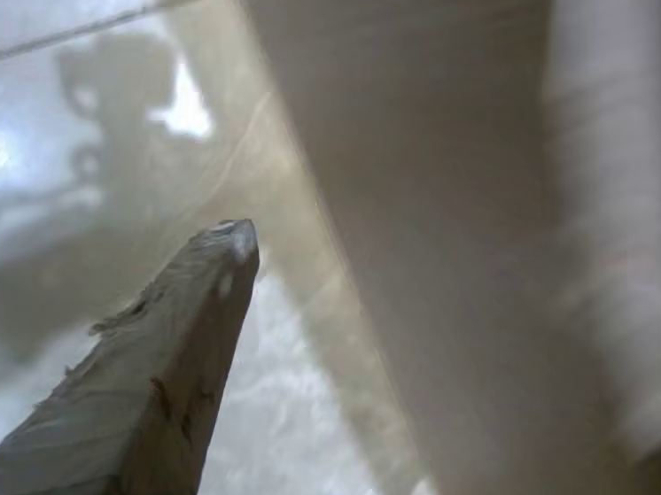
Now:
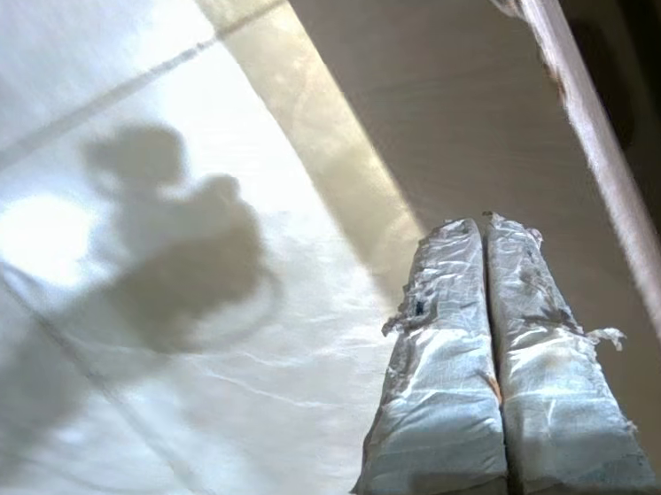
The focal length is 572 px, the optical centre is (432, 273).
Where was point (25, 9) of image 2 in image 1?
out of view
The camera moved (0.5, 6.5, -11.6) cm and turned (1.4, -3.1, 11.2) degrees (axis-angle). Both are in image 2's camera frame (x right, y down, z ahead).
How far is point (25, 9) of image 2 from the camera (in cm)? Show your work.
Match in image 1: out of view, so can't triangulate
Depth ≈ 47.8 cm
